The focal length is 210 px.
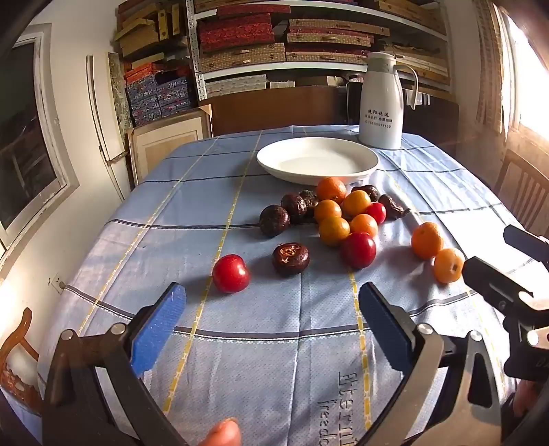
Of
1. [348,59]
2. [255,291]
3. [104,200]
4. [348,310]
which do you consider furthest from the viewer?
[104,200]

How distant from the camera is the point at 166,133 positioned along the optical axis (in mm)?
1177

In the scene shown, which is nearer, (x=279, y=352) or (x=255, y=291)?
(x=279, y=352)

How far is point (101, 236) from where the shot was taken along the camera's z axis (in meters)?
0.296

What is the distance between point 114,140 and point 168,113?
439mm

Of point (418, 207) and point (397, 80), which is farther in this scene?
point (397, 80)

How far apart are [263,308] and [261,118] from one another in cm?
127.3

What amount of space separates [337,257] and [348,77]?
1426mm

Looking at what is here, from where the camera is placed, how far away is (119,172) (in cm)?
119.0

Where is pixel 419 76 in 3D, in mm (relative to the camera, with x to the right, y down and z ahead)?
(1048, -1056, 922)

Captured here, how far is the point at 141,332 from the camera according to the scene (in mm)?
63

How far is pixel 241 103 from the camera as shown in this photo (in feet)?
3.805

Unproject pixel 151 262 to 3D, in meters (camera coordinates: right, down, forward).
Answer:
(-0.164, 0.051, 0.253)

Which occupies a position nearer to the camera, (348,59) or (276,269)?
(276,269)

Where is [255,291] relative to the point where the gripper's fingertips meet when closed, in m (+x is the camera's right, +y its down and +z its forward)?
(-0.016, 0.034, 0.080)

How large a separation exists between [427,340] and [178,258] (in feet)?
0.896

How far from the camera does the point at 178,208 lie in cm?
35.9

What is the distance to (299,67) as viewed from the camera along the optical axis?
1.028 m

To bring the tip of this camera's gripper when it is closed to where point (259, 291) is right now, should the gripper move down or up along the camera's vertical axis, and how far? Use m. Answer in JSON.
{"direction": "down", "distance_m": 0.033}

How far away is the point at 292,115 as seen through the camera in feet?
3.948

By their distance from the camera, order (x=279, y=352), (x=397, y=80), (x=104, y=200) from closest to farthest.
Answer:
(x=279, y=352) → (x=397, y=80) → (x=104, y=200)

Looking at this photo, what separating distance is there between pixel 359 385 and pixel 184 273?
0.724ft

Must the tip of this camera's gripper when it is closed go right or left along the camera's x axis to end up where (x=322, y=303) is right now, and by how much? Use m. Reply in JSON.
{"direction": "right", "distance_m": 0.050}

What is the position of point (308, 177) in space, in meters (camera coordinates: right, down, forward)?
(0.059, -0.076, 0.322)

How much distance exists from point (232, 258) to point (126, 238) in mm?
225

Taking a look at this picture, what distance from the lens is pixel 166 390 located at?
0.121 meters

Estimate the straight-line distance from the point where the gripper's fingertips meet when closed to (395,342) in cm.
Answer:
8.4
